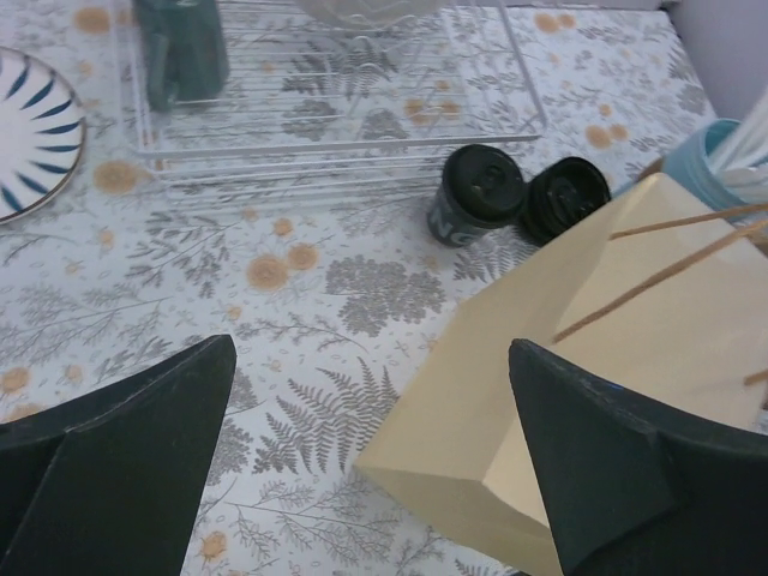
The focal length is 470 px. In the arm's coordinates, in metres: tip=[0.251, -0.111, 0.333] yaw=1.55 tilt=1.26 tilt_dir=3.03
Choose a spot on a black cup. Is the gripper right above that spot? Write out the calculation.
Black cup: at (481, 195)
Spot straight below the gripper: (283, 431)
Offset right in the image ≈ 0.160 m
Offset up in the image ≈ 0.210 m
Image right, in the arm's axes = (cos(yaw), sin(yaw)) = (cos(1.55), sin(1.55)) = (0.021, 1.000)
Image up, in the arm's axes = (-sin(yaw), cos(yaw)) = (-1.000, 0.021)
Move = offset right × image right + offset up × image up = 0.160 × (0.021, 1.000) + 0.210 × (-1.000, 0.021) = (-0.207, 0.164) m
Goal = tip + move = (0.251, -0.111) + (-0.207, 0.164) = (0.044, 0.053) m
Length of the move = √((-0.207)² + 0.164²) = 0.264 m
Lined up (within 0.02 m)? 0.264 ≥ 0.02, so no
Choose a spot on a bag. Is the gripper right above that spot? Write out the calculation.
Bag: at (657, 311)
Spot straight below the gripper: (283, 431)
Offset right in the image ≈ 0.171 m
Offset up in the image ≈ 0.045 m
Image right, in the arm's axes = (cos(yaw), sin(yaw)) = (cos(1.55), sin(1.55)) = (0.021, 1.000)
Image up, in the arm's axes = (-sin(yaw), cos(yaw)) = (-1.000, 0.021)
Move = offset right × image right + offset up × image up = 0.171 × (0.021, 1.000) + 0.045 × (-1.000, 0.021) = (-0.041, 0.172) m
Goal = tip + move = (0.251, -0.111) + (-0.041, 0.172) = (0.210, 0.061) m
Length of the move = √((-0.041)² + 0.172²) = 0.177 m
Lined up (within 0.02 m)? 0.177 ≥ 0.02, so no
